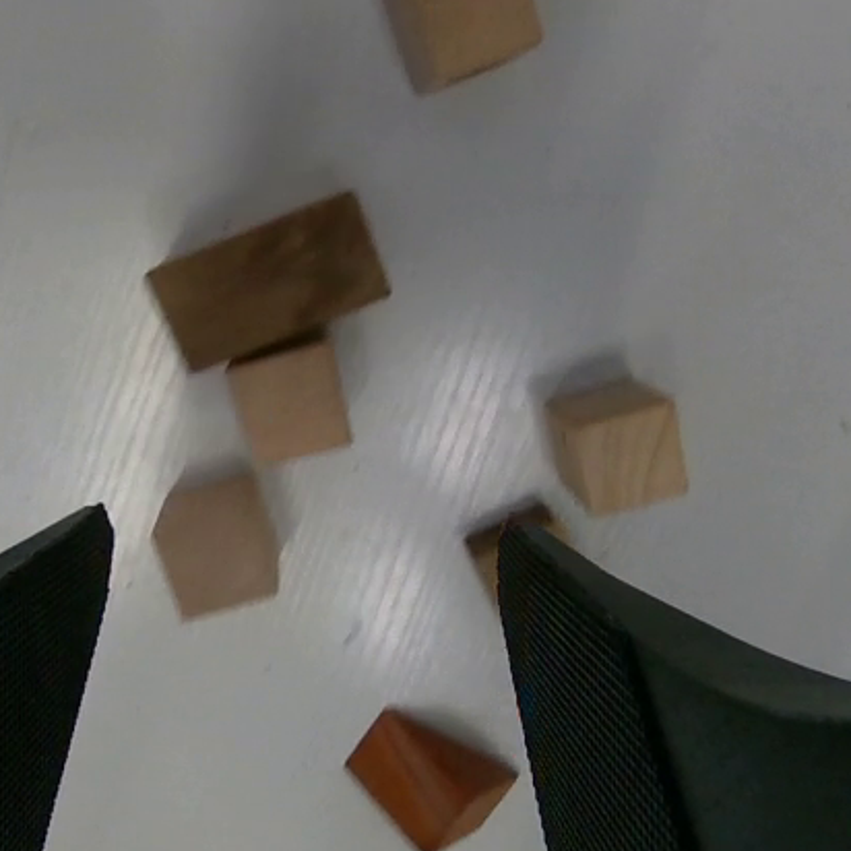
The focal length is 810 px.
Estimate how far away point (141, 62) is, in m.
0.222
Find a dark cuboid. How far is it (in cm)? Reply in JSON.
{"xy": [269, 279], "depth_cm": 21.3}
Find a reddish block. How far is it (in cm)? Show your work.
Position in the image: (432, 779)
Edge pixels: (393, 818), (455, 738)
Apparent size = √((455 − 393)² + (818 − 738)²) = 101 px
Real size ≈ 3.5 cm
Depth = focal length × real size / apparent size = 810 × 3.5 / 101 = 28.1 cm
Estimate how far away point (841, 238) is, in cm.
24.6
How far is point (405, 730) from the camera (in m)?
0.282
